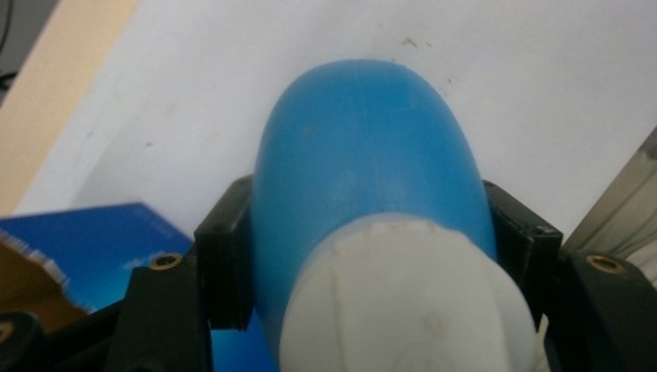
depth reading for the spot at pixel (x=598, y=137) - 13 inches
the spot at pixel (x=540, y=306) observed depth - 3 inches
the spot at pixel (x=640, y=121) or the spot at pixel (x=395, y=183) nearer camera - the spot at pixel (x=395, y=183)
distance between the spot at pixel (x=540, y=306) and the spot at pixel (x=598, y=137) - 13 inches
the spot at pixel (x=642, y=39) camera distance - 12 inches
the spot at pixel (x=285, y=82) range from camera - 14 inches
